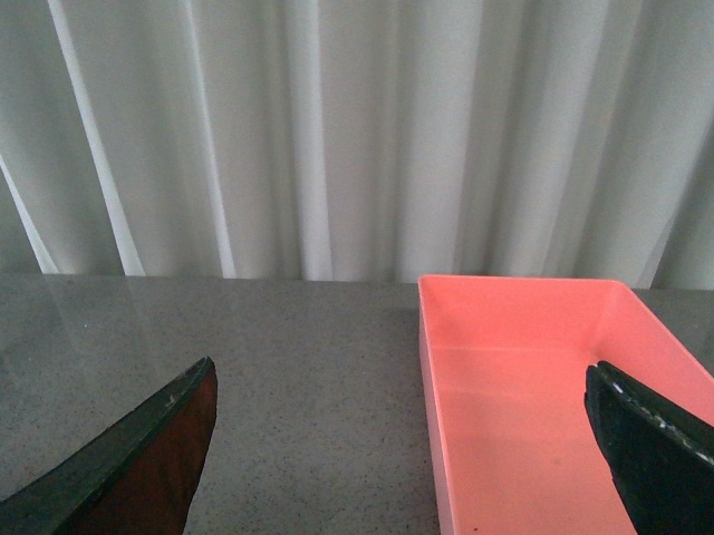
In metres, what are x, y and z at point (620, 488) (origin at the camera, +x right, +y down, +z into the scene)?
(0.053, 0.043, 0.088)

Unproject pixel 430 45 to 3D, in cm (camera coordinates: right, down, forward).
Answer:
(9.1, -28.4, 54.9)

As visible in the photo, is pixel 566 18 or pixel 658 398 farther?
pixel 566 18

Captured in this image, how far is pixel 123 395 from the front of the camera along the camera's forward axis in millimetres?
505

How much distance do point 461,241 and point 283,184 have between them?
0.951 ft

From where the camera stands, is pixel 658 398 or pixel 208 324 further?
pixel 208 324

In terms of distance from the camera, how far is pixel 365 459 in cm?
42.7

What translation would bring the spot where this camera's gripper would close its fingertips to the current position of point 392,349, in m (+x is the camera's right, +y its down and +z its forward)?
(0.037, 0.075, 0.469)

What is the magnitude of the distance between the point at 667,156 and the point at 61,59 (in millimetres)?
806

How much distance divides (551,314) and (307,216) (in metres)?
0.37

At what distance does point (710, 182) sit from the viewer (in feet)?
2.04

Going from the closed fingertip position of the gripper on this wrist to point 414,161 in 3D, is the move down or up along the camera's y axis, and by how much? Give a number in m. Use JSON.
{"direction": "up", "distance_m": 0.183}

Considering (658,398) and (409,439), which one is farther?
(409,439)

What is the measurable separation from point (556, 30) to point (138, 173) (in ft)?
1.95

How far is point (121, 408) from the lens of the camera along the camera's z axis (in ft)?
1.59

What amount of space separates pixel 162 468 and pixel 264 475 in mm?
374

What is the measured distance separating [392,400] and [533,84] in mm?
446

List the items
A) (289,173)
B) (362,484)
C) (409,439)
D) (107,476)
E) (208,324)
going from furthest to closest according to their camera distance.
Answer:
1. (289,173)
2. (208,324)
3. (409,439)
4. (362,484)
5. (107,476)

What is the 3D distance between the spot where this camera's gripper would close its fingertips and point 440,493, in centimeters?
30.8

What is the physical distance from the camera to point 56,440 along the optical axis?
17.72 inches

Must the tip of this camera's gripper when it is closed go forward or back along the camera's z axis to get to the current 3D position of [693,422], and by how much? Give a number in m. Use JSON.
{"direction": "back", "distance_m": 0.023}

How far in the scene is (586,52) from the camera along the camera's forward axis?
20.44 inches

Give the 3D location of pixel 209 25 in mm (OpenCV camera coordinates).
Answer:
(-180, -303, 537)

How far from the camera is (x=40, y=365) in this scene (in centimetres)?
54.9

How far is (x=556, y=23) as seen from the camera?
52.7 centimetres

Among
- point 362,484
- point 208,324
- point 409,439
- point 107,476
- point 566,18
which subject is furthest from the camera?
point 208,324

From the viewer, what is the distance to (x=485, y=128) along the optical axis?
625 millimetres
